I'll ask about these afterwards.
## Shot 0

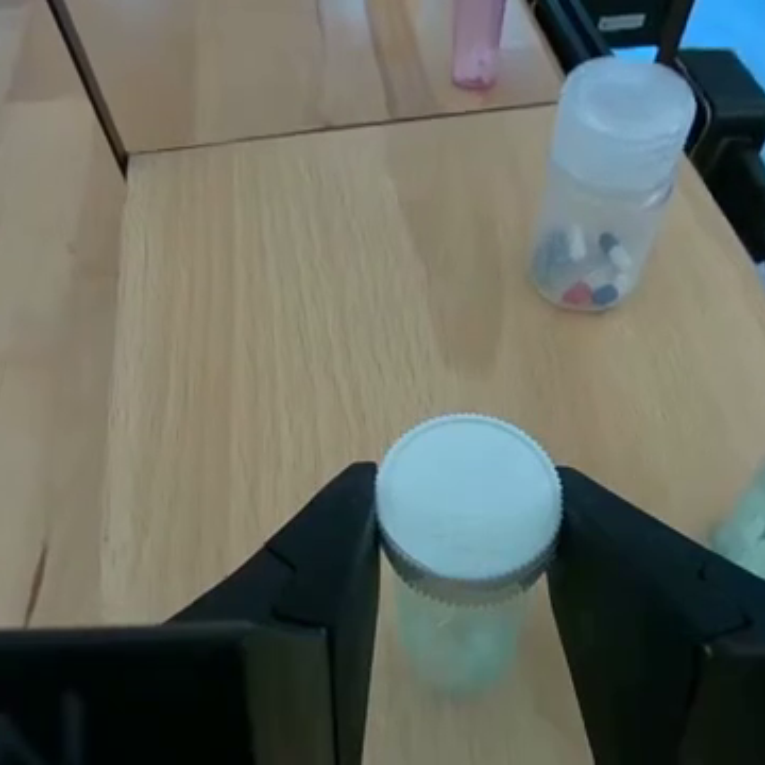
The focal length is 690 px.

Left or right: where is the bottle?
Right.
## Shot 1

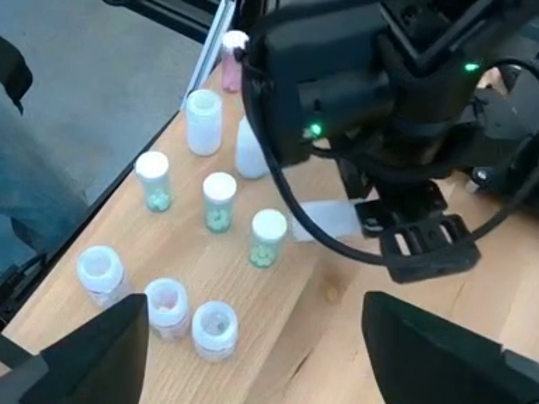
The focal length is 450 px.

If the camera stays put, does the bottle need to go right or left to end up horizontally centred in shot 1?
Right.
